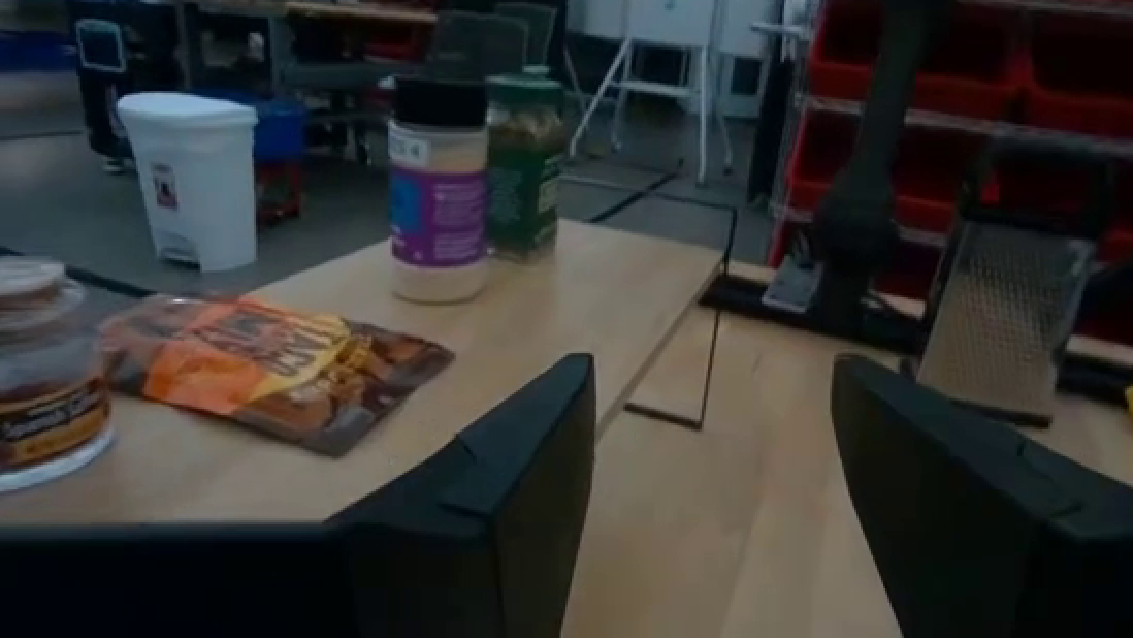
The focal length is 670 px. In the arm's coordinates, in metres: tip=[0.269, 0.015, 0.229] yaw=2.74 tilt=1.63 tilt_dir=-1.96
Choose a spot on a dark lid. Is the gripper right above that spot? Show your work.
Dark lid: at (434, 102)
Going straight down, the gripper lands: below the image
Gap right in the image ≈ -0.121 m
Gap up in the image ≈ 0.223 m
Image right, in the arm's axes = (cos(yaw), sin(yaw)) = (cos(2.74), sin(2.74)) = (-0.920, 0.391)
Image up, in the arm's axes = (-sin(yaw), cos(yaw)) = (-0.391, -0.920)
Move = gap right × image right + gap up × image up = -0.121 × (-0.920, 0.391) + 0.223 × (-0.391, -0.920) = (0.024, -0.252) m
Goal = tip + move = (0.269, 0.015) + (0.024, -0.252) = (0.293, -0.237) m
Length of the move = √(0.024² + (-0.252)²) = 0.253 m
Lined up (within 0.02 m)? 0.253 ≥ 0.02, so no
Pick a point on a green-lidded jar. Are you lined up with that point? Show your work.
Green-lidded jar: at (525, 98)
Going straight down, the gripper lands: below the image
Gap right in the image ≈ -0.095 m
Gap up in the image ≈ 0.305 m
Image right, in the arm's axes = (cos(yaw), sin(yaw)) = (cos(2.74), sin(2.74)) = (-0.920, 0.391)
Image up, in the arm's axes = (-sin(yaw), cos(yaw)) = (-0.391, -0.920)
Move = gap right × image right + gap up × image up = -0.095 × (-0.920, 0.391) + 0.305 × (-0.391, -0.920) = (-0.032, -0.318) m
Goal = tip + move = (0.269, 0.015) + (-0.032, -0.318) = (0.237, -0.303) m
Length of the move = √((-0.032)² + (-0.318)²) = 0.320 m
Lined up (within 0.02 m)? 0.320 ≥ 0.02, so no
